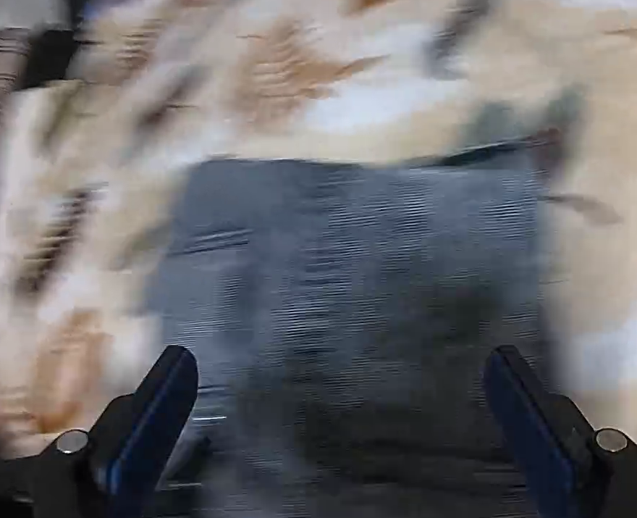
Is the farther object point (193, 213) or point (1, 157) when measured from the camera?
point (1, 157)

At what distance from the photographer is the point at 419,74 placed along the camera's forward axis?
0.287 metres

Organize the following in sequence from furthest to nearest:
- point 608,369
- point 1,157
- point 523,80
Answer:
point 1,157, point 523,80, point 608,369

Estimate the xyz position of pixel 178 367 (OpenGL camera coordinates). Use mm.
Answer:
(-34, -27, -102)

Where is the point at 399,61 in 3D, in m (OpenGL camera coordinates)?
(0.060, 0.145, -0.302)

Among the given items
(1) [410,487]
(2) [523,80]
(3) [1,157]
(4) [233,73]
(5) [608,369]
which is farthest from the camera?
(3) [1,157]

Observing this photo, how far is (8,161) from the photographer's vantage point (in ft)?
1.981

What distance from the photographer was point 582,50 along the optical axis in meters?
0.199

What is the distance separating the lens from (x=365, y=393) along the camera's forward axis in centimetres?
19.1

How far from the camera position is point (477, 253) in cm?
18.8

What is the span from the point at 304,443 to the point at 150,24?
2.239ft

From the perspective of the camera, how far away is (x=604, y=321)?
0.538 ft

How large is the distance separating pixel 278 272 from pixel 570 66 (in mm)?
201

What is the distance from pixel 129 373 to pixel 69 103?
568mm

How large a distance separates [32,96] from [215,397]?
0.703m

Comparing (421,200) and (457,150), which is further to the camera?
(457,150)

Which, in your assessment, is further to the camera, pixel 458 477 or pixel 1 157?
pixel 1 157

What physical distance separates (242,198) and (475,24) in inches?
8.12

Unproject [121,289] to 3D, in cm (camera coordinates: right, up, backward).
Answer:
(-17.1, -2.8, -36.2)

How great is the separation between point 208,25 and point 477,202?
0.476 meters

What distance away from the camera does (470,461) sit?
0.171m

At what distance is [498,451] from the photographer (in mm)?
167

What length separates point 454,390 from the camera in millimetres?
180
